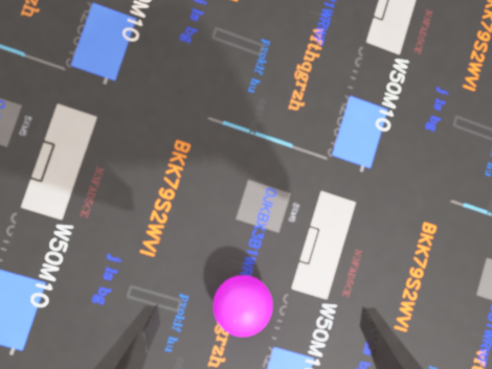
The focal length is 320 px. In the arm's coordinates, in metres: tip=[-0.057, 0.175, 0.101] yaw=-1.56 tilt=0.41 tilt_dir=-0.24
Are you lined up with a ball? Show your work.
Ball: pixel (242, 305)
Where the gripper would land: (251, 295)
Gap right in the image ~ -0.006 m
Gap up in the image ~ -0.006 m
Image right, in the arm's axes = (cos(yaw), sin(yaw)) = (cos(-1.56), sin(-1.56)) = (0.011, -1.000)
Image up, in the arm's axes = (-sin(yaw), cos(yaw)) = (1.000, 0.011)
Move = gap right * image right + gap up * image up = -0.006 * (0.011, -1.000) + (-0.006) * (1.000, 0.011) = (-0.006, 0.006) m
Goal = tip + move = (-0.057, 0.175) + (-0.006, 0.006) = (-0.063, 0.181) m
Length of the move = sqrt((-0.006)**2 + 0.006**2) = 0.008 m
Lined up (within 0.02 m)? 0.008 < 0.02, so yes
